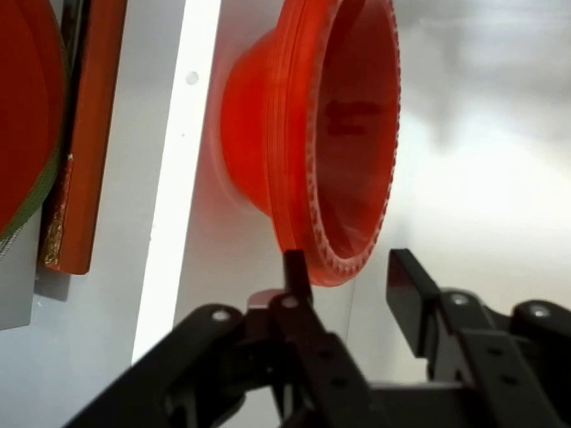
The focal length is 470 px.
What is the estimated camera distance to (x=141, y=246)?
1.982 feet

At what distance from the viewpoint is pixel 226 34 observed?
21.2cm

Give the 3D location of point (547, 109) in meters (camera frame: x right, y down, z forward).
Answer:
(0.226, -0.091, 0.416)

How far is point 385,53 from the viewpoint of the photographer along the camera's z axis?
0.803 ft

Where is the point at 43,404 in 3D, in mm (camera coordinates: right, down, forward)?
(-341, 269, 646)

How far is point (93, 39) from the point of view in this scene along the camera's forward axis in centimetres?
61.0

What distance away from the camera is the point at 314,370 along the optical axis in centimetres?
9.1

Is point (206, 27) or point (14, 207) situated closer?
point (206, 27)

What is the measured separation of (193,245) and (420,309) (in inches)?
4.19

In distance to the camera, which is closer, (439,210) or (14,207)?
(439,210)

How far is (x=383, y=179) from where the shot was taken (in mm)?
263

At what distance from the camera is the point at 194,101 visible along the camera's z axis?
0.206 meters

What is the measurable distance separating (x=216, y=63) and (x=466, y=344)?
0.519ft

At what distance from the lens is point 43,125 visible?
554mm

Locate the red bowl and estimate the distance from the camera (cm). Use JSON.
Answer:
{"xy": [251, 120], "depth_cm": 19.9}

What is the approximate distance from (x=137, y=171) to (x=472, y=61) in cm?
41.5

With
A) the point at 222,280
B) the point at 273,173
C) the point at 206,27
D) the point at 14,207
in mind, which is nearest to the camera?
the point at 273,173

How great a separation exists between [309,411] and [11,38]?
0.568m
